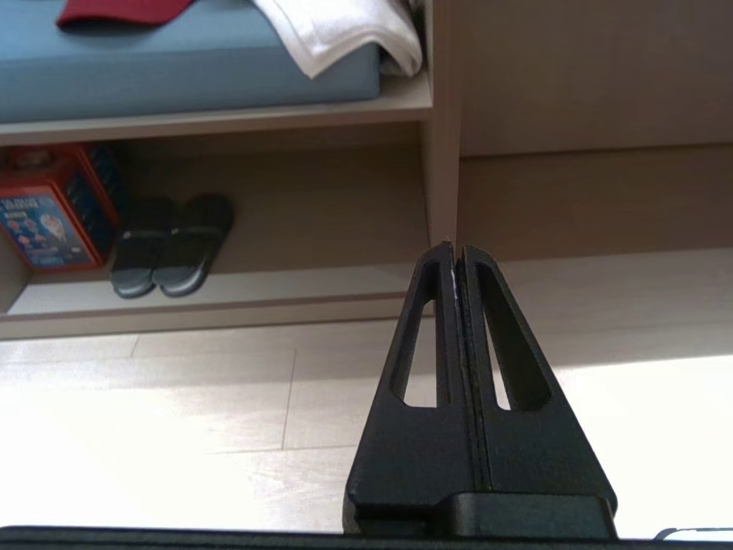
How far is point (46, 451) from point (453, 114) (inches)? Approx. 32.4in.
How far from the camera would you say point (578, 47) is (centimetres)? Approx. 108.2cm.
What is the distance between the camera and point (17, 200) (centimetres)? Approx. 91.0cm.
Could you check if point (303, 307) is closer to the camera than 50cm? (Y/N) N.
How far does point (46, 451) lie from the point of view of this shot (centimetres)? Approx. 83.7cm.
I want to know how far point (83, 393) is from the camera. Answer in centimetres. Approx. 91.0cm.
